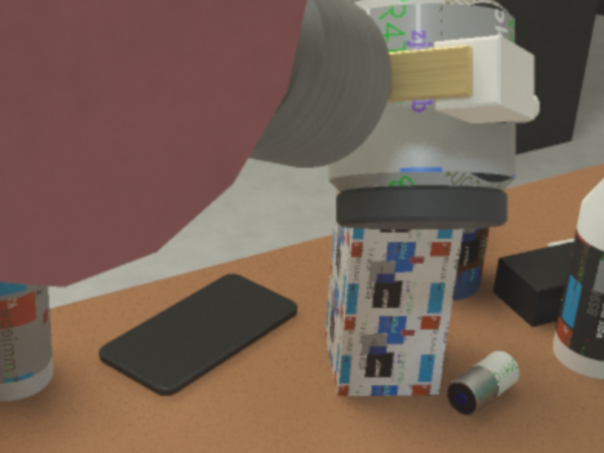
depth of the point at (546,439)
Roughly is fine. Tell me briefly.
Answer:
About 80 cm from the camera.
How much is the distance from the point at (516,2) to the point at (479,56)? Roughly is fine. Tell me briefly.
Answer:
Straight line: 254 cm.
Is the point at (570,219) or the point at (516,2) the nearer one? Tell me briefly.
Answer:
The point at (570,219).
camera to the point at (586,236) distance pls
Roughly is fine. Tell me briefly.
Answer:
Somewhere near 83 cm.
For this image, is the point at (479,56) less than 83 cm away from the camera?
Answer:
yes
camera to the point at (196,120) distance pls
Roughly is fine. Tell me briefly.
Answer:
27 cm from the camera.
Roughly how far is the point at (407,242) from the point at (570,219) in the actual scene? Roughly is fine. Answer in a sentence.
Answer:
It comes to 34 cm.
